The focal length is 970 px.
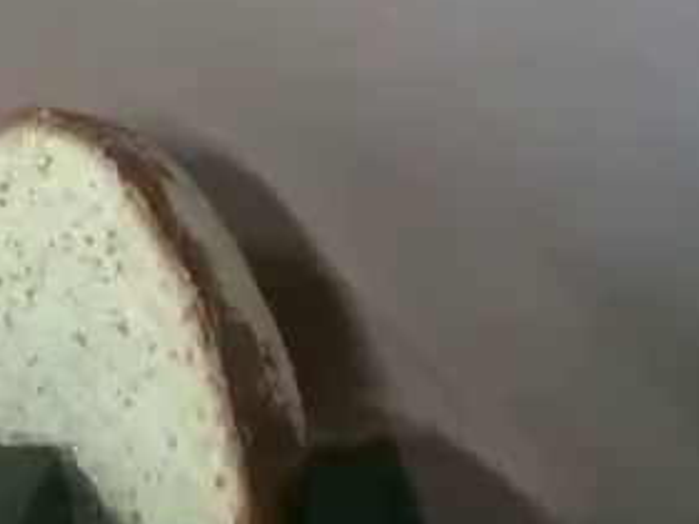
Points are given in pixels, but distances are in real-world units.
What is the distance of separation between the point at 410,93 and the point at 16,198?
0.256ft

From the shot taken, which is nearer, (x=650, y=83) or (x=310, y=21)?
(x=650, y=83)

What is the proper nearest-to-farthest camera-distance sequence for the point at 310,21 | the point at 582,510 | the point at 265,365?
the point at 265,365, the point at 582,510, the point at 310,21

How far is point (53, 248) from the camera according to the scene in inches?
6.52

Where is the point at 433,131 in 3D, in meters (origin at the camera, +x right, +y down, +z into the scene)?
(0.016, -0.026, 0.188)

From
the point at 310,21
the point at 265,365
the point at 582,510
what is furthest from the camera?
the point at 310,21

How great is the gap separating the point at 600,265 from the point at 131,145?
85mm

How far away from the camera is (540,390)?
0.180m

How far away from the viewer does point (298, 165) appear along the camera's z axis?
20.1cm

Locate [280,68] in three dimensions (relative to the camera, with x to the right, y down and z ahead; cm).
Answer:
(-1.5, -4.1, 20.3)

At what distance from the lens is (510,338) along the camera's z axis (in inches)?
7.17

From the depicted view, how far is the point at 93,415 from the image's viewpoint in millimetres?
159

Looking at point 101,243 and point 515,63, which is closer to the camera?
point 101,243

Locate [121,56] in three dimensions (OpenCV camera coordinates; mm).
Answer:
(-54, -49, 222)

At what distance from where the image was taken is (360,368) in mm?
196

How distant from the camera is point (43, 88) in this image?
0.767 ft

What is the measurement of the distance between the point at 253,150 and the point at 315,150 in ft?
0.050

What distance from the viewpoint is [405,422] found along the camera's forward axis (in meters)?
0.191

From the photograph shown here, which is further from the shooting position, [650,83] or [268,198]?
[268,198]

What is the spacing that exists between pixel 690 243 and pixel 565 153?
0.026 m

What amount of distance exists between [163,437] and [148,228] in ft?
0.110

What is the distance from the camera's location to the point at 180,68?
21.5 cm

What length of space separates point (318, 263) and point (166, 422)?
0.194 feet
